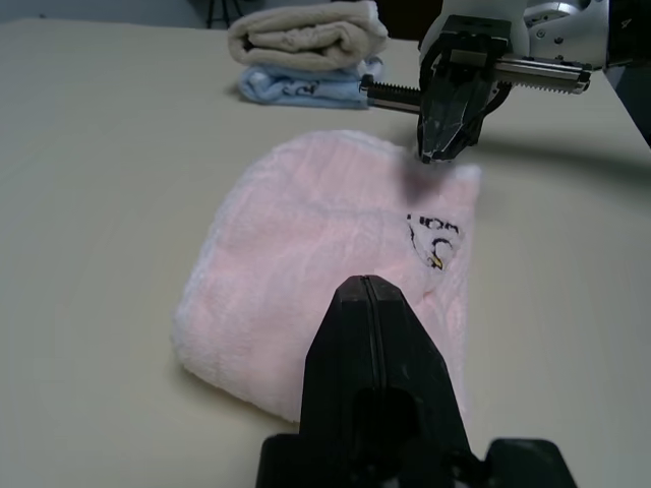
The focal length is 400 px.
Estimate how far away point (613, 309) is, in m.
0.22
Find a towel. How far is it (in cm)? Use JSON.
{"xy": [329, 36], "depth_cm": 40.0}
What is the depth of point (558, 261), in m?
0.25
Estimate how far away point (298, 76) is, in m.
0.44
